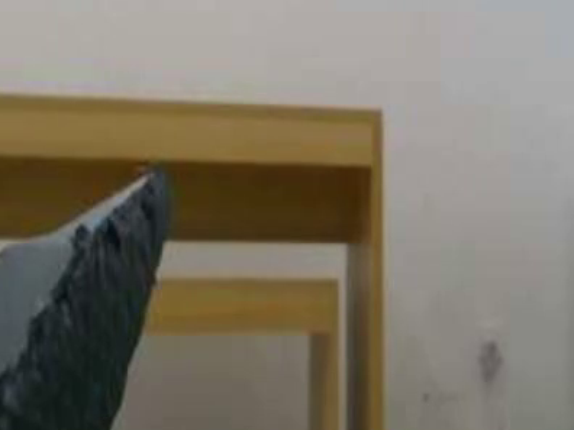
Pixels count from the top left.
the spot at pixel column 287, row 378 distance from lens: 216cm
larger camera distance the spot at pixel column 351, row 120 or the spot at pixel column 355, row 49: the spot at pixel column 355, row 49
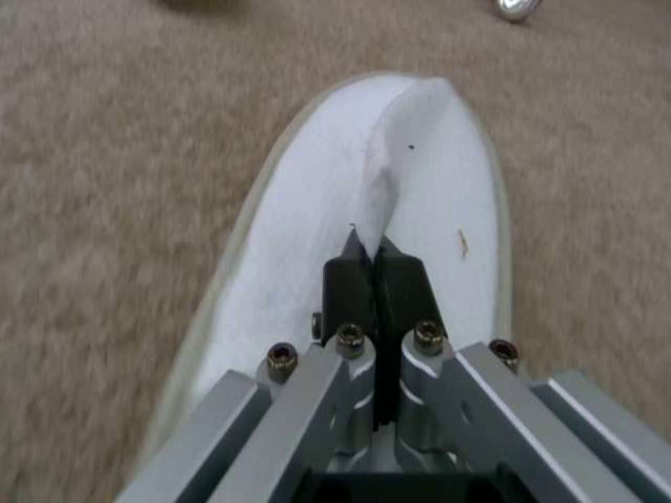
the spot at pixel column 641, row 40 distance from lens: 42cm
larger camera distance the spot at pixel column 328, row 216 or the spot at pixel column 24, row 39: the spot at pixel column 24, row 39
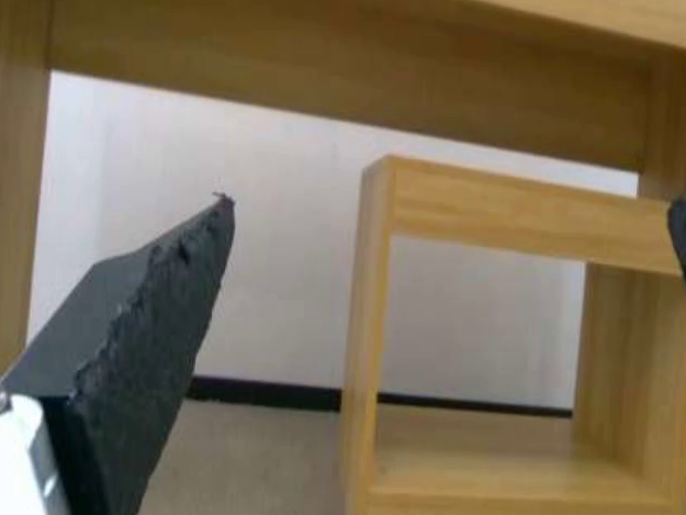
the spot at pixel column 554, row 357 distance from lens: 145cm
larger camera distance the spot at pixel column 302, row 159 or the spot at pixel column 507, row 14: the spot at pixel column 302, row 159
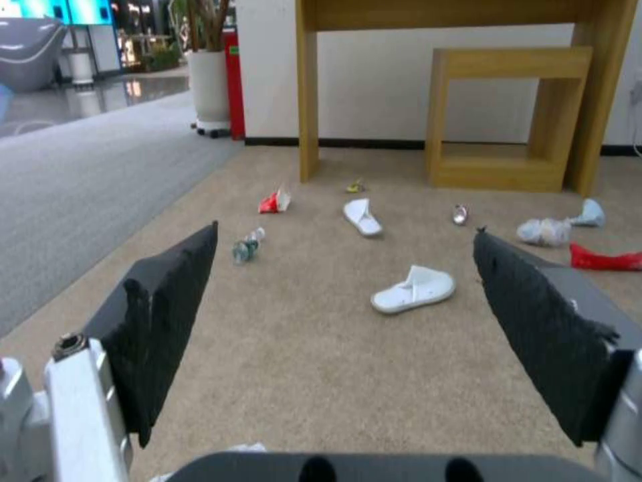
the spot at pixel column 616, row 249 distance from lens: 108cm
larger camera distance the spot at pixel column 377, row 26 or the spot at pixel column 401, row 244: the spot at pixel column 377, row 26
